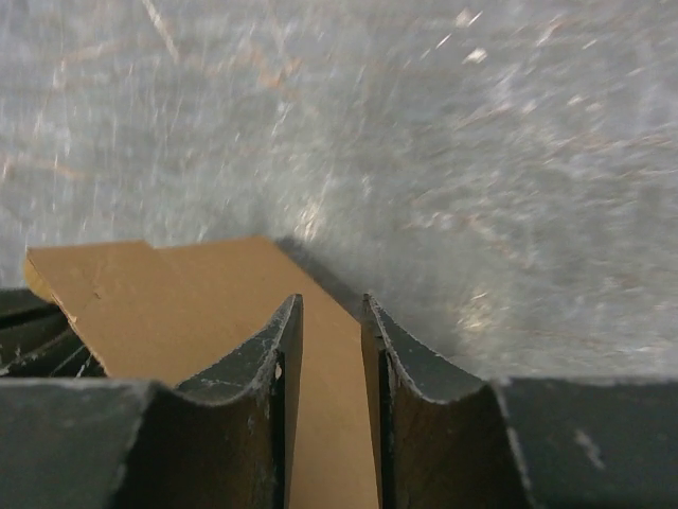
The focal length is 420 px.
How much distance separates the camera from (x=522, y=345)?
257 mm

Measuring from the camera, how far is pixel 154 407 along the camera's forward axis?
0.04 metres

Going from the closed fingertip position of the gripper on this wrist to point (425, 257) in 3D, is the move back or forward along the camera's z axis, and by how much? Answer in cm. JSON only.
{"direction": "forward", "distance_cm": 11.9}

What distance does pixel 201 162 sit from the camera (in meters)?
0.30

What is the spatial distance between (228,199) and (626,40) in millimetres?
267

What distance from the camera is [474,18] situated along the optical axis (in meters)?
0.26

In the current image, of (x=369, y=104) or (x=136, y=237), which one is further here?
(x=136, y=237)

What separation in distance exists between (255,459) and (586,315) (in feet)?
0.81

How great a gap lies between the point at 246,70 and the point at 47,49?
174mm

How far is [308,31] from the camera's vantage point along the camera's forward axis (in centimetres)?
27.9

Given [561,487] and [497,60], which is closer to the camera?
[561,487]

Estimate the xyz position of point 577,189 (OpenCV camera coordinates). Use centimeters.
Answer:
(14.5, -3.9, 24.7)

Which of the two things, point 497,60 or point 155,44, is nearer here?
point 497,60

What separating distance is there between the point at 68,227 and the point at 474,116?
1.037 feet

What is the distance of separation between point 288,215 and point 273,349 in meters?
0.20

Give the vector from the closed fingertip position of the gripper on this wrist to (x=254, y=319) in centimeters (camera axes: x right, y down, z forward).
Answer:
(-3.3, 0.9, 2.6)

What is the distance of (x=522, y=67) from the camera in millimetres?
250

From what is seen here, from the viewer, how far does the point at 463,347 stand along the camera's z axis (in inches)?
10.45

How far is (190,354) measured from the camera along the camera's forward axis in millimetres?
145

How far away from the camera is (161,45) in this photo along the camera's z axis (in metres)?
0.30

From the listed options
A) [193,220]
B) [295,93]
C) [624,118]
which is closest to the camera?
[624,118]

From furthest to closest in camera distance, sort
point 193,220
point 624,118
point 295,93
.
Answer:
point 193,220, point 295,93, point 624,118

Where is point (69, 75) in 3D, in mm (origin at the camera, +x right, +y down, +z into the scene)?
(-211, -141, 323)

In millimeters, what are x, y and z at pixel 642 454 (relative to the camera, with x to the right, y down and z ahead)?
(23, 15, 31)

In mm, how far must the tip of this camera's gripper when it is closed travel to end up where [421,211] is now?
139

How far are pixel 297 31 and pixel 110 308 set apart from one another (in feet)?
0.73

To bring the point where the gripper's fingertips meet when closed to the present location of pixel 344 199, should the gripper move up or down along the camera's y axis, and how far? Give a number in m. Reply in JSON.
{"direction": "up", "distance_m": 0.055}
